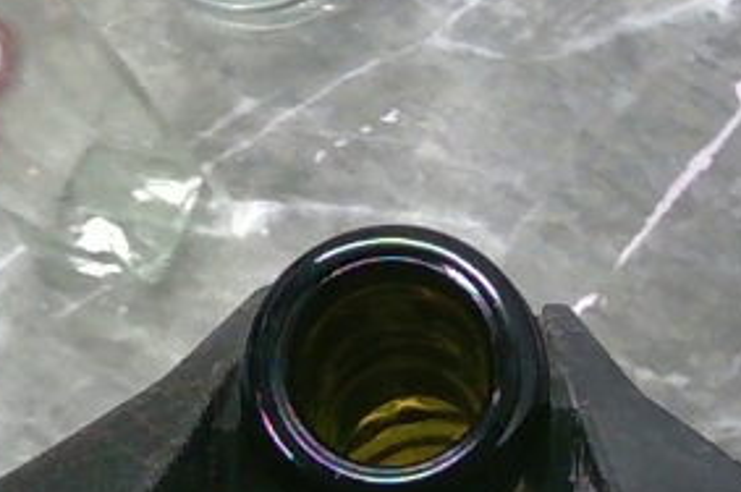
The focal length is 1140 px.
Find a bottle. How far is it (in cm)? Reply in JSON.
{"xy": [391, 359], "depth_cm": 14.0}
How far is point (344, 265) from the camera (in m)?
0.13
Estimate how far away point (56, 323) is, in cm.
40.8
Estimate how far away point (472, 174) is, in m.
0.42
